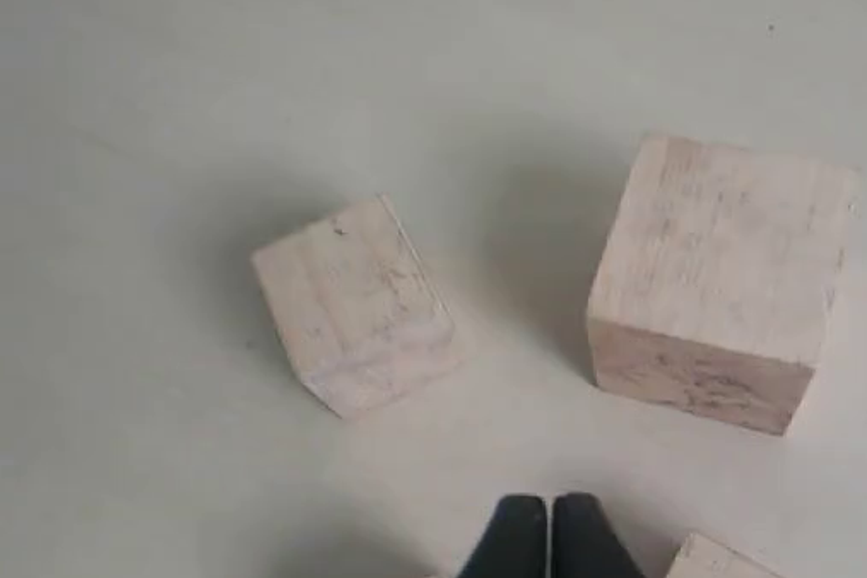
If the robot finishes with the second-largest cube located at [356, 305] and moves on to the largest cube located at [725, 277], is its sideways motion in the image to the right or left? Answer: Right
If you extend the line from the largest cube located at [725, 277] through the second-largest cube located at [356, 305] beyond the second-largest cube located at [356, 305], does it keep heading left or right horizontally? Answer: Left
